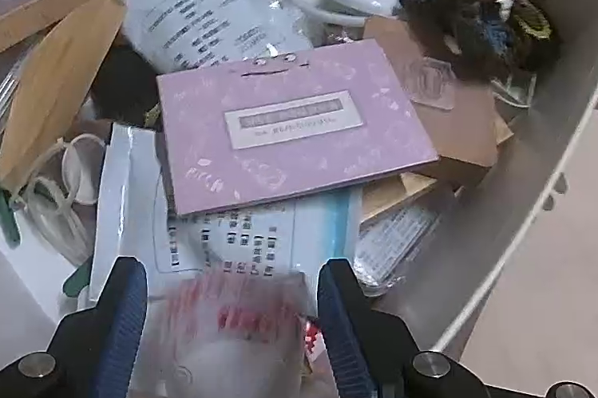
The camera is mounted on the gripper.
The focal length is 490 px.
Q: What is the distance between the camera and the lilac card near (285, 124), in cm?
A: 17.8 cm.
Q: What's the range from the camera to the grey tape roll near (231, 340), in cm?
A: 16.2 cm.
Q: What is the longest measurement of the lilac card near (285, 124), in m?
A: 0.092 m.
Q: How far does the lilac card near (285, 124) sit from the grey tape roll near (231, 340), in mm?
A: 79 mm.
